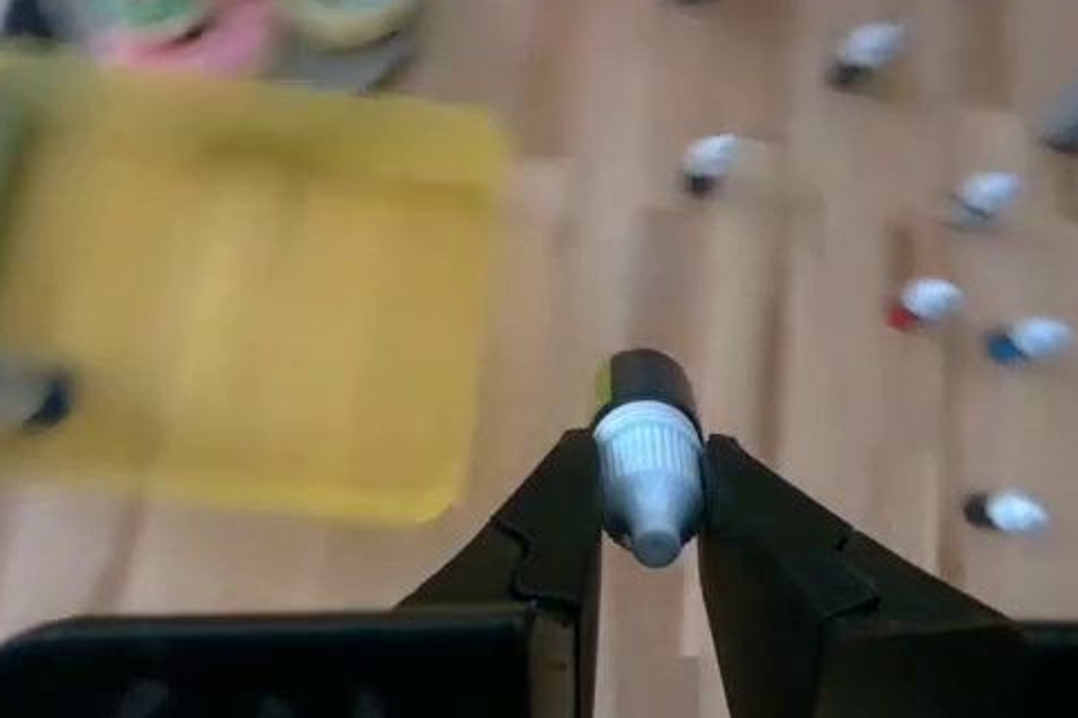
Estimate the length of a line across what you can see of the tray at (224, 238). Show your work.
Real size: about 19.4 cm
Edge pixels: (159, 492), (202, 81)
Apparent size = sqrt((202 - 159)^2 + (492 - 81)^2) = 413 px
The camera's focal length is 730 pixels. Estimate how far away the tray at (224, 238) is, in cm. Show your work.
Depth = focal length * real size / apparent size = 730 * 19.4 / 413 = 34.3 cm
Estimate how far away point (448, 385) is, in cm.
36.7
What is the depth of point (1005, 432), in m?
0.392
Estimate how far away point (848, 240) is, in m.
0.405
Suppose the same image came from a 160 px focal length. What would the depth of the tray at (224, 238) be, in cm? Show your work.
Depth = focal length * real size / apparent size = 160 * 19.4 / 413 = 7.5 cm
